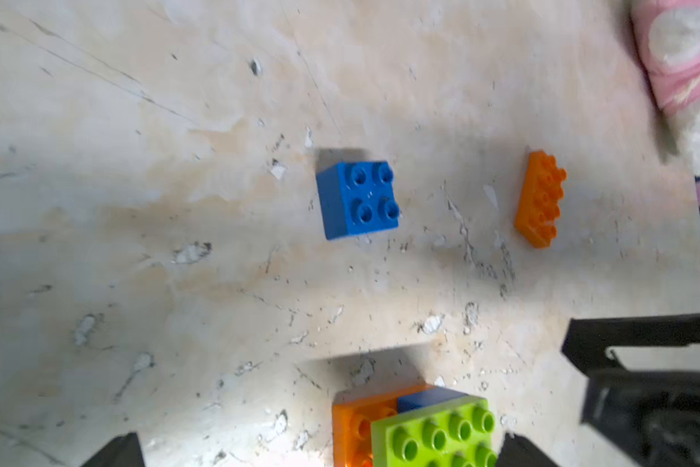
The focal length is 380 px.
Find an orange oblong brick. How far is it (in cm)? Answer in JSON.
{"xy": [541, 192], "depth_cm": 27.4}
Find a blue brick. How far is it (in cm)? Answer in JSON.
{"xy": [361, 209], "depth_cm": 17.5}
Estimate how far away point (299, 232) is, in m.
0.179
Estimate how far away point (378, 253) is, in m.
0.203
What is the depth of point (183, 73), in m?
0.159
